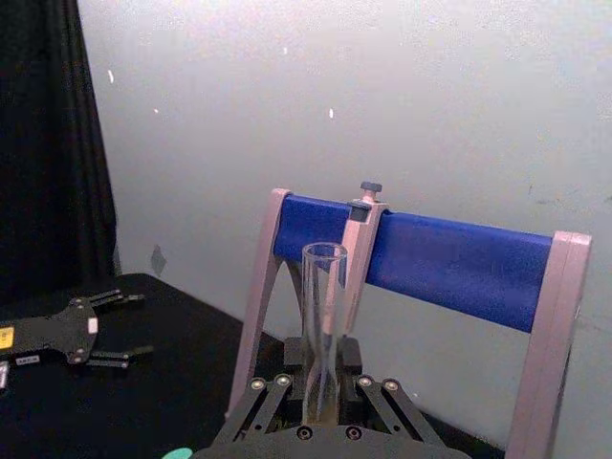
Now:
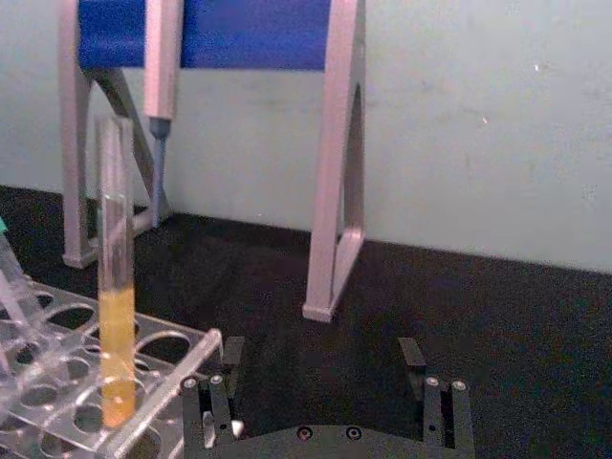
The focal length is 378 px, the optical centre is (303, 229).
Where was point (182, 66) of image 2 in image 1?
[366, 281]
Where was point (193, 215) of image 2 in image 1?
hidden
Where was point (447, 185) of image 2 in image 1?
out of view
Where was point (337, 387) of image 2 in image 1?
out of view
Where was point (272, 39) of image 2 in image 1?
[466, 283]
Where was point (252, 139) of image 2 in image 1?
[420, 320]
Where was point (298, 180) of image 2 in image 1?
[466, 375]
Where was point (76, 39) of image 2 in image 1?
[275, 232]
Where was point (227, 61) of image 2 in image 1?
[412, 290]
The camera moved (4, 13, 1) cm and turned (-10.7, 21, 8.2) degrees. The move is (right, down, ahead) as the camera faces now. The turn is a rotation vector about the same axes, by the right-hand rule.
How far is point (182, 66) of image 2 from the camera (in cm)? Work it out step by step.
Match in image 1: (366, 281)
Lens distortion: small
With the camera's turn undone = (366, 281) rotated by (10.7, -21, -8.2) degrees = (228, 210)
Parallax in y = 210 - 66 = 144 px
Pixels from centre = 210 - 229 = -19 px
Depth = (focal length * move down - pixels from centre * move ahead) / parallax = (378 * 13 - (-19) * 1) / 144 = (4914 - (-19)) / 144 = 4933 / 144 = 34.3 cm
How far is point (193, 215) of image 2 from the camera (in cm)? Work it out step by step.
Match in image 1: hidden, so can't triangulate
Estimated depth ~ 55.2 cm
